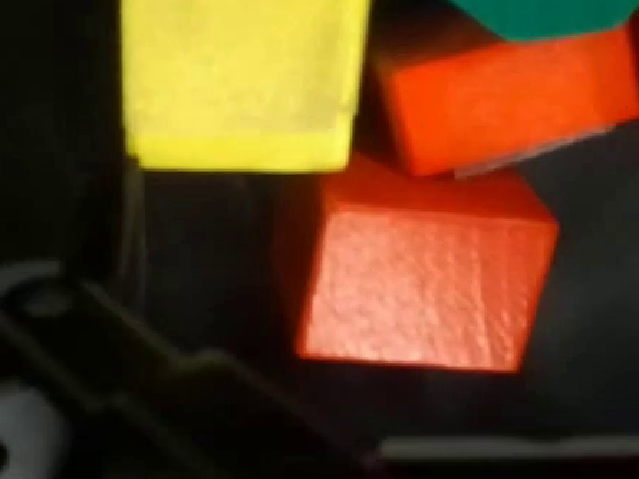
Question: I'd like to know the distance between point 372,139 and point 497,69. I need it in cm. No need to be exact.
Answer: 3 cm

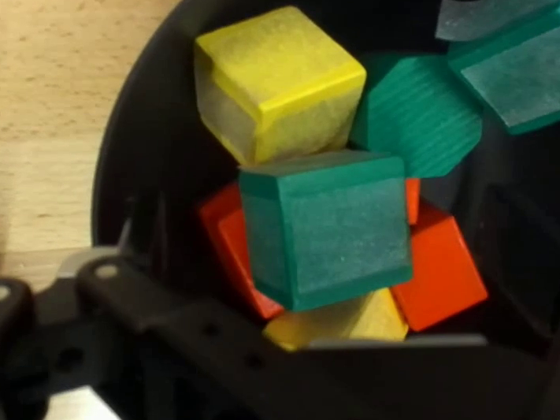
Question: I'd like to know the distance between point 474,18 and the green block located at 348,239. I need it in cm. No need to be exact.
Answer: 7 cm

